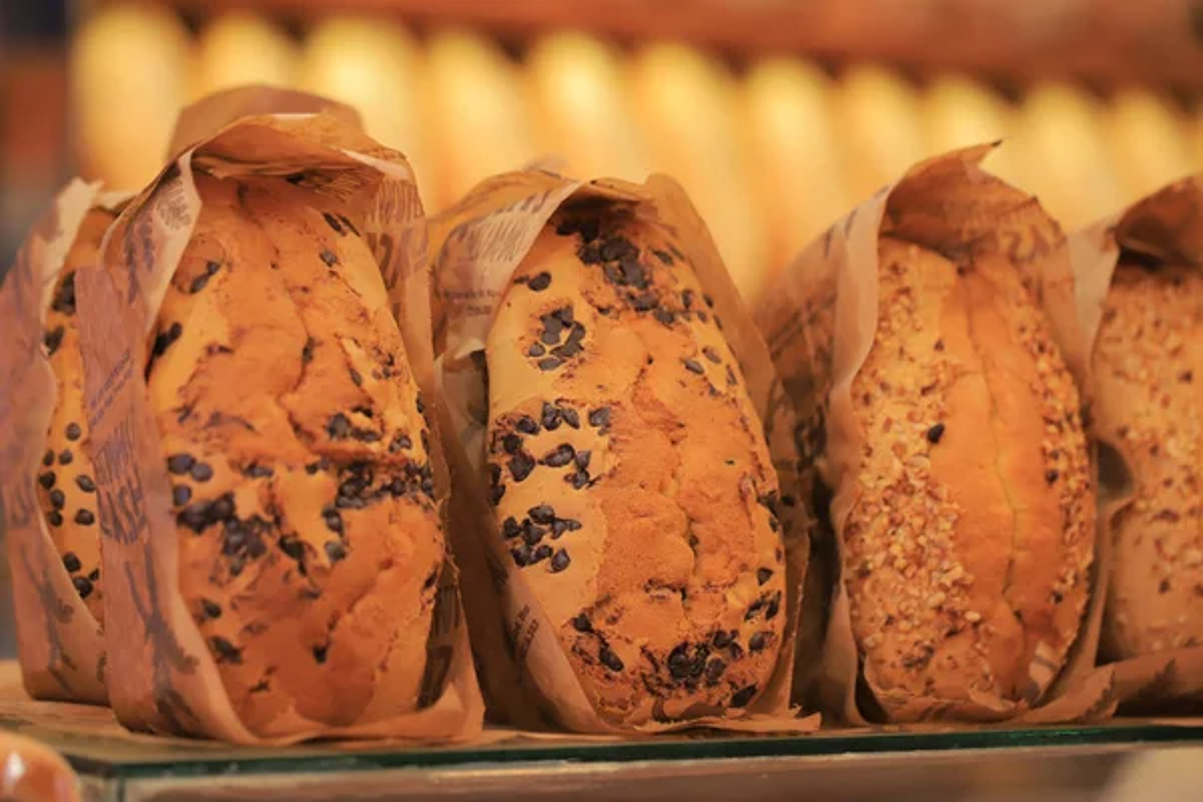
I'd like the distance from the camera to the brown paper wrapper seen at (x=133, y=446). I need it in inches. Round it.
27 inches
Tell me the distance from the viewpoint to the pastry wrapped in paper seen at (x=275, y=440). I need it in inches. Round it.
27 inches
In the actual world, the brown paper wrapper seen at (x=133, y=446) is how far from the pastry wrapped in paper seen at (x=275, y=440)? I need it in inches. Round it.
2 inches
Please report the distance between the lens and the spot at (x=347, y=315). I need it in inches. Round it.
28 inches
Estimate the camera's range to the spot at (x=979, y=630). I need it in inches. Round it.
32 inches
Find the depth of the spot at (x=821, y=490). I need it in inches. Round it.
33 inches
Straight-line distance, the spot at (x=821, y=490) to the spot at (x=694, y=472)? I need it in inches. Round it.
4 inches
What distance is the spot at (x=694, y=472) from the camera at? I need it in inches. Round it.
30 inches
